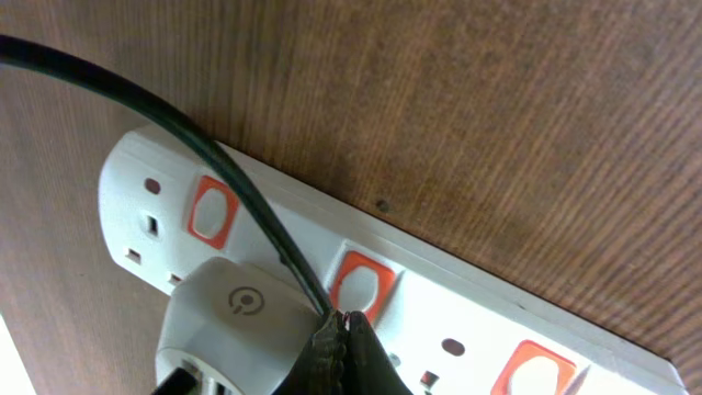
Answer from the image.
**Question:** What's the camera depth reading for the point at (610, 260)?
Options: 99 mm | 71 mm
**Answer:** 99 mm

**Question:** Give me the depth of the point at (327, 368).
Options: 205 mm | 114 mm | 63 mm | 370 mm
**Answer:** 63 mm

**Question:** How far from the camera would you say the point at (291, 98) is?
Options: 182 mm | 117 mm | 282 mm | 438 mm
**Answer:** 117 mm

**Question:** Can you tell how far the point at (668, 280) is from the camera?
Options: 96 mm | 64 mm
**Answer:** 96 mm

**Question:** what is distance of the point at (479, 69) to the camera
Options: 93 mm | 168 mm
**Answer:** 93 mm

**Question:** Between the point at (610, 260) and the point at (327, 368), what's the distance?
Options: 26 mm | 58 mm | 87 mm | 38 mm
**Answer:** 87 mm

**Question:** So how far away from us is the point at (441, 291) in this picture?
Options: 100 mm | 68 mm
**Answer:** 100 mm

